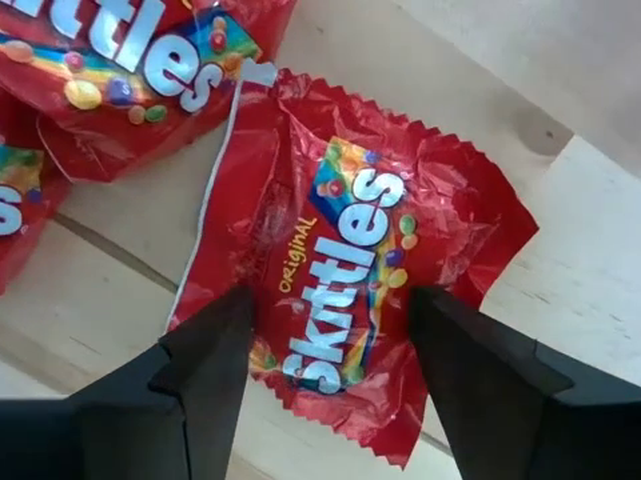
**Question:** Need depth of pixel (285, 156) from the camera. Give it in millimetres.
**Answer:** 97mm from the camera.

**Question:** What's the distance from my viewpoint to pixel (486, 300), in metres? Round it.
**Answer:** Maybe 0.11m.

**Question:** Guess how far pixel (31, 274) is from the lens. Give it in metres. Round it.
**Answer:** 0.11m from the camera.

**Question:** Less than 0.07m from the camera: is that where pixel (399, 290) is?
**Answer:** no

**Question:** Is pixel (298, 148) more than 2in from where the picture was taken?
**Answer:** yes

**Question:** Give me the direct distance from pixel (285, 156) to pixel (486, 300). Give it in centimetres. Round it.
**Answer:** My estimate is 6cm.

